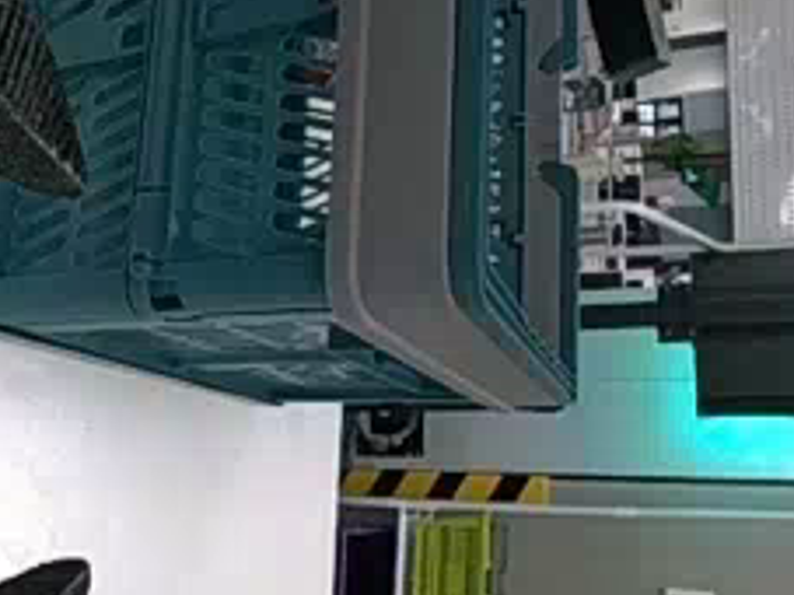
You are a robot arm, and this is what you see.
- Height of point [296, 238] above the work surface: 6.6 inches
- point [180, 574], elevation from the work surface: 0.0 inches
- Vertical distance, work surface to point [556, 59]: 9.1 inches
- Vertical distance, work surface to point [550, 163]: 9.0 inches
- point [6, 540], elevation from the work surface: 0.0 inches
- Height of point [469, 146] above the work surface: 9.5 inches
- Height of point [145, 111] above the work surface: 3.8 inches
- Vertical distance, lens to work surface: 12.0 inches
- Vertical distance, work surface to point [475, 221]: 9.6 inches
